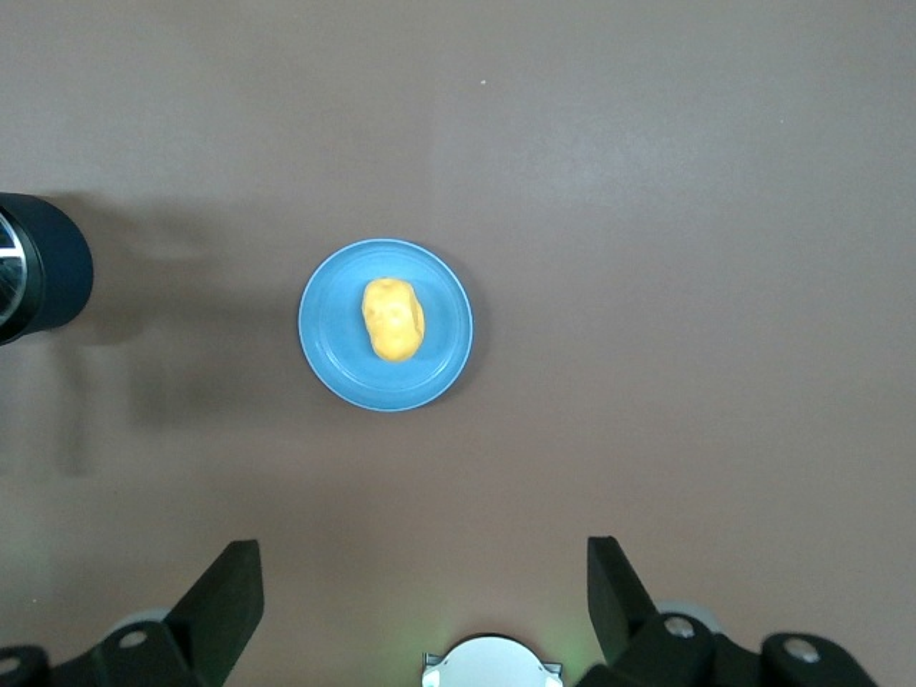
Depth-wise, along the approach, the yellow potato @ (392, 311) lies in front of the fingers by 0.434 m.
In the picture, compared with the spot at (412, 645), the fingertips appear higher.
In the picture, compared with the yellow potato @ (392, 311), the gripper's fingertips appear lower.
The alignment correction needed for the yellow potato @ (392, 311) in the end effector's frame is 0.058 m to the left and 0.047 m up.
